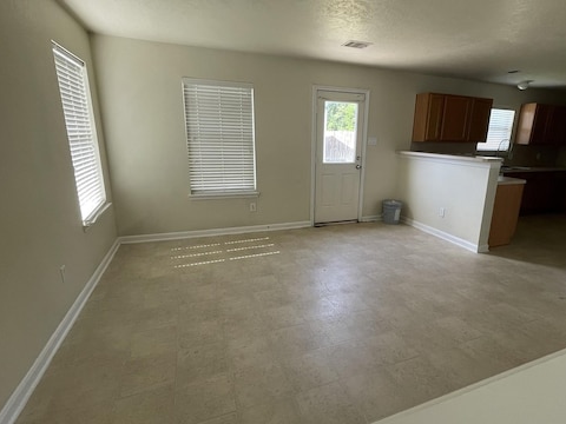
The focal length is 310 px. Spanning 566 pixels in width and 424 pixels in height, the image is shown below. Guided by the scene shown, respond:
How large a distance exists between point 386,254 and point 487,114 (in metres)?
3.42

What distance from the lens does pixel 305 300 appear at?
9.08ft

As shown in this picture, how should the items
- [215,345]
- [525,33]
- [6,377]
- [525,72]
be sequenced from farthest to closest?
[525,72]
[525,33]
[215,345]
[6,377]

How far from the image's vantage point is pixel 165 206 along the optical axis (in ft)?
14.2

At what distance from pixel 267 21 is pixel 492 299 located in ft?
10.8

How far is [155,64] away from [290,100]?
1707 mm

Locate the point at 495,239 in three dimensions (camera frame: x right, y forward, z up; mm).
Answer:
(2897, 3901, -377)

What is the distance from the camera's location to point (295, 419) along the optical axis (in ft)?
5.30

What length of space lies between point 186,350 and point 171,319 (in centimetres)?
43

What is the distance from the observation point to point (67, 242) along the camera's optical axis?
2.64m

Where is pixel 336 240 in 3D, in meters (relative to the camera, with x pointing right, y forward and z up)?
(0.78, 4.32, -0.41)

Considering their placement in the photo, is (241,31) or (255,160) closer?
(241,31)

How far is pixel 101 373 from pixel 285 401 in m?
1.14

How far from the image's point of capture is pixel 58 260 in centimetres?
246

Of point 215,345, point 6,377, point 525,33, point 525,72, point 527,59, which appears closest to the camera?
point 6,377

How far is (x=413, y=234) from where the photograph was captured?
14.8 ft

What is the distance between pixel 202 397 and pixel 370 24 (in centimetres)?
317

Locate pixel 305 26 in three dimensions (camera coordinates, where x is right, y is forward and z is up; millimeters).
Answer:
(233, 2939, 1759)

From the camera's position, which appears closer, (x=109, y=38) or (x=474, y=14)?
(x=474, y=14)

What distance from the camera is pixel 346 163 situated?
16.2 feet

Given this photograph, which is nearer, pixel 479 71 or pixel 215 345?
pixel 215 345

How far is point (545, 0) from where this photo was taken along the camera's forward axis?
2047 millimetres

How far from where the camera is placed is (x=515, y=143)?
592 centimetres
